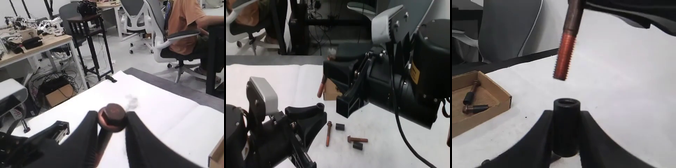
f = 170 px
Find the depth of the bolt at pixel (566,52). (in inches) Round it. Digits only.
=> 4
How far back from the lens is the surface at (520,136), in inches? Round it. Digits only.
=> 15
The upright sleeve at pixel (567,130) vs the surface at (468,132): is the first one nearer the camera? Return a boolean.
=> true
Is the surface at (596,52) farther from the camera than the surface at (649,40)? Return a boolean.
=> true
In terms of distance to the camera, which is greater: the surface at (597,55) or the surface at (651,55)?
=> surface at (597,55)
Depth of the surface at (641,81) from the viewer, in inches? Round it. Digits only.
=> 29
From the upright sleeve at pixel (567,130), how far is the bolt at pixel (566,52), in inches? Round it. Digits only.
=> 2
